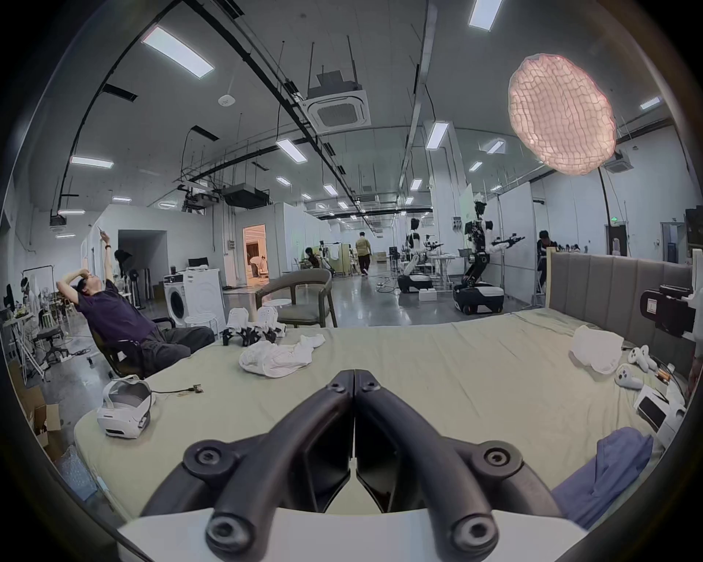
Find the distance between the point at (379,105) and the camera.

Roughly 4.33 m from the viewpoint.

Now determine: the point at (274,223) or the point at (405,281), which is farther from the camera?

The point at (274,223) is further away.

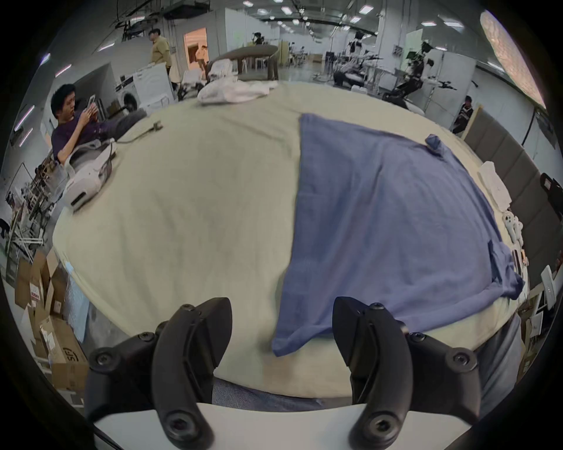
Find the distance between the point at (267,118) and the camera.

Roughly 0.36 m from the viewpoint.

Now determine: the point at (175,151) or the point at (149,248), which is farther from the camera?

The point at (175,151) is further away.

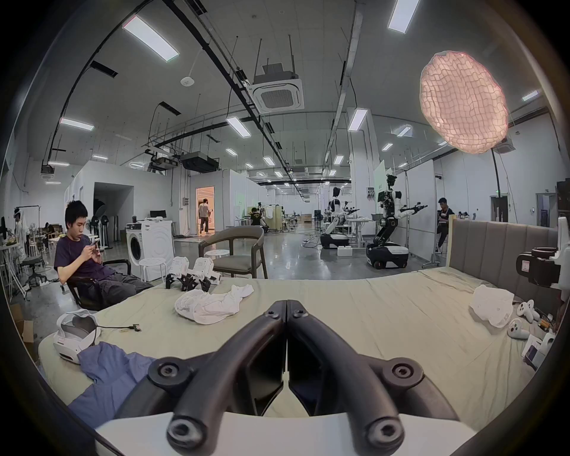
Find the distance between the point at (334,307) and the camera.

Roughly 0.65 m from the viewpoint.

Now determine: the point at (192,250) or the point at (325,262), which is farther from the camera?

The point at (192,250) is further away.

